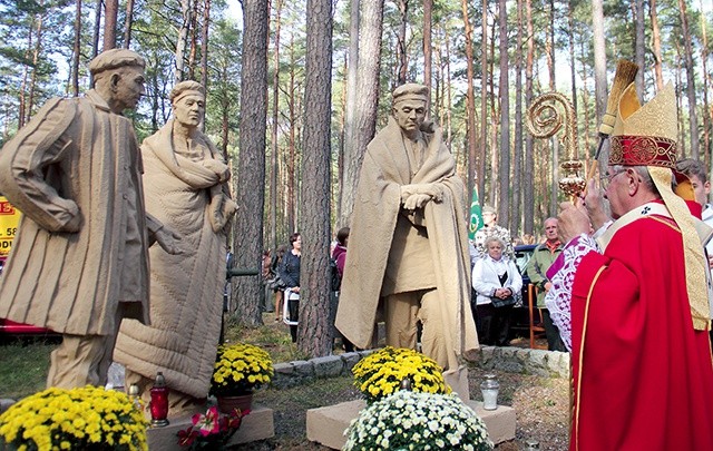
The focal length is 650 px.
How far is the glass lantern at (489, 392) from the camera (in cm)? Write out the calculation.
Endpoints: (489, 373), (489, 410)
Physical size ≈ 27.9 cm
Apparent size = 410 - 373 = 37 px
Distance = focal length × physical size / apparent size = 650 × 27.9 / 37 = 490.1 cm
